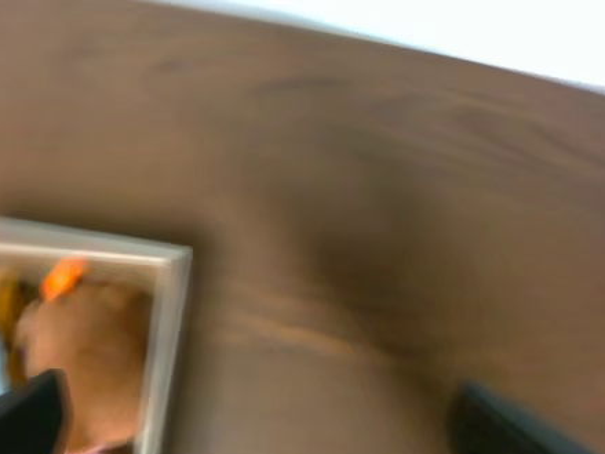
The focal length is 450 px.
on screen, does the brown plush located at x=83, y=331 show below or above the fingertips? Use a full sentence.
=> The brown plush located at x=83, y=331 appears above the fingertips in the photo.
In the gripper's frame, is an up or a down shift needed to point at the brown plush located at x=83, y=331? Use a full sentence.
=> To aim directly at the brown plush located at x=83, y=331, the end effector must shift, in its own frame, down.
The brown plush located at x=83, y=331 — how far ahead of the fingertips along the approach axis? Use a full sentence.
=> The fingertips would draw level with the brown plush located at x=83, y=331 after a forward move of 16.4 cm.
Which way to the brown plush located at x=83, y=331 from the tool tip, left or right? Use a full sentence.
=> The brown plush located at x=83, y=331 lies to the gripper's left.
